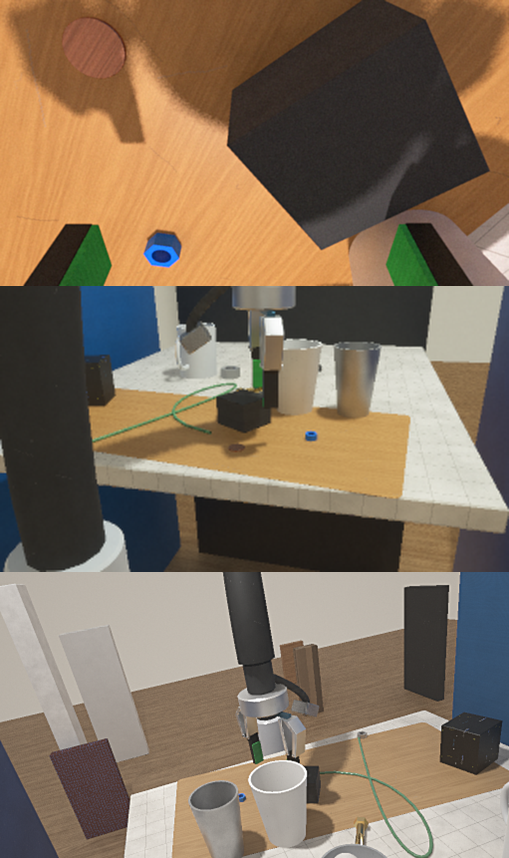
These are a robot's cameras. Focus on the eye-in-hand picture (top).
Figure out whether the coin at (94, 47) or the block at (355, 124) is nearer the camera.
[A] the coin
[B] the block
[B] the block
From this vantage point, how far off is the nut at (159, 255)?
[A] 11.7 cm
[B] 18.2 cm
[B] 18.2 cm
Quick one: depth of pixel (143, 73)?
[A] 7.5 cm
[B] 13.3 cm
[B] 13.3 cm
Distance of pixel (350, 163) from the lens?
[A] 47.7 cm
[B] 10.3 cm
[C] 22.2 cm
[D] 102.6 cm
[B] 10.3 cm
